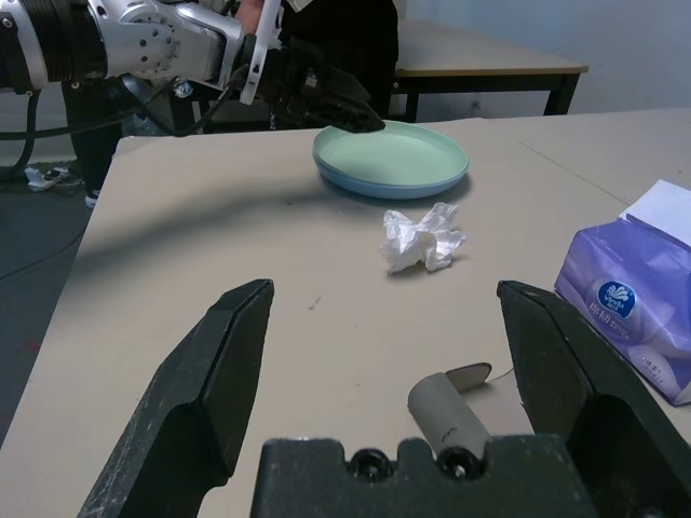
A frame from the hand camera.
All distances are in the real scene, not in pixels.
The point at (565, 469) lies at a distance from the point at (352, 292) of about 26.8 cm.
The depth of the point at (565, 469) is 5.8 cm.
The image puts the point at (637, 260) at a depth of 28.3 cm.
